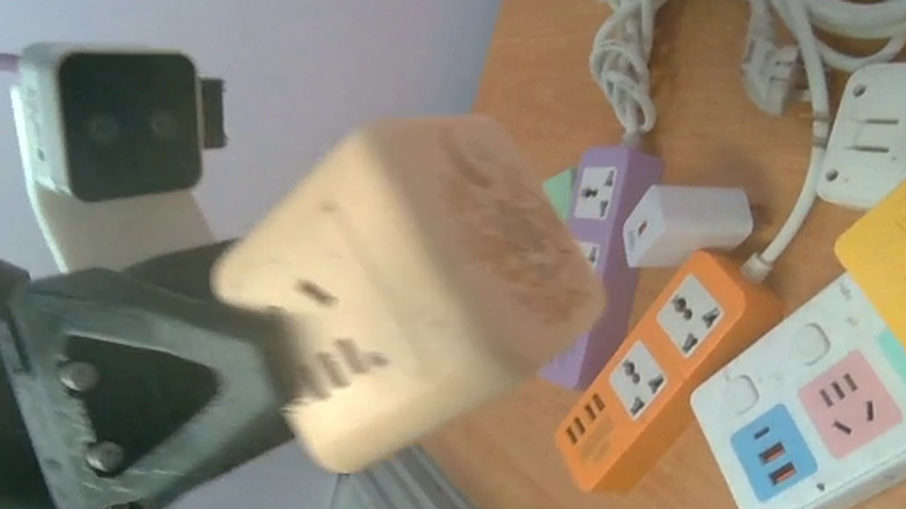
The breadth of the beige cube adapter at column 422, row 268 is about 6.3cm.
The straight-line distance between the beige cube adapter at column 422, row 268 and the white power strip at column 821, row 417 is 24.5cm.
